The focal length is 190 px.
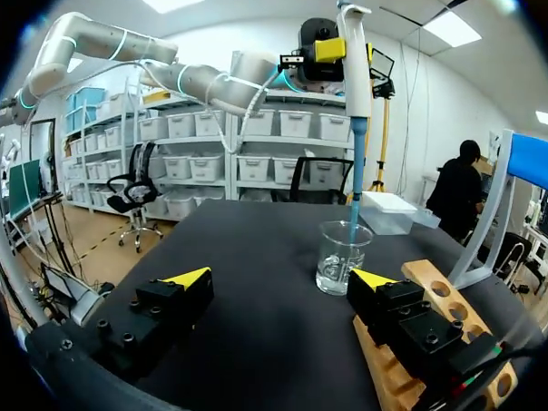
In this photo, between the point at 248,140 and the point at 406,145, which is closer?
the point at 248,140

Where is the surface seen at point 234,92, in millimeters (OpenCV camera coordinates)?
(-86, -241, 352)

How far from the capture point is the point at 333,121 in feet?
4.850

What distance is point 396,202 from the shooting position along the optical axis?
0.386 m

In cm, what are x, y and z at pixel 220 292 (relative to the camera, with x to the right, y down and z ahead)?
(-7.0, 11.1, 22.1)

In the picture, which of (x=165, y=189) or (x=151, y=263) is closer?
(x=151, y=263)

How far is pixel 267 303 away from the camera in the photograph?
209 mm

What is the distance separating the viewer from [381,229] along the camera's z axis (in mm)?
370

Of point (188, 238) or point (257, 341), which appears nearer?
point (257, 341)

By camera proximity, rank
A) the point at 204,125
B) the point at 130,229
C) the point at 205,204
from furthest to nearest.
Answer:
the point at 130,229, the point at 204,125, the point at 205,204

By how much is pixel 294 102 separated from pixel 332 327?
2.083m

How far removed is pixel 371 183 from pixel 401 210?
199.5 cm

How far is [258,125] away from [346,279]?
1574 mm

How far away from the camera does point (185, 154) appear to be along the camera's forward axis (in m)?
1.995

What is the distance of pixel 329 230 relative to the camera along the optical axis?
23.3 cm

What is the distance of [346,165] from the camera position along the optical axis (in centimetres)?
122.5

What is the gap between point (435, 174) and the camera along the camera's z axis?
1.661 meters

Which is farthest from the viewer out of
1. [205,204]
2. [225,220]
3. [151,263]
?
[205,204]

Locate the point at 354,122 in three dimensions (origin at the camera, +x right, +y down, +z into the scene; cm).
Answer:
(7.6, -8.0, 16.0)

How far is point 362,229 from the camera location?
0.224m

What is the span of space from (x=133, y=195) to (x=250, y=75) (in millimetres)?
1565

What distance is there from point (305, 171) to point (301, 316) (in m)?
1.190

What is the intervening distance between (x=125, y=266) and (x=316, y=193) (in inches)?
66.90
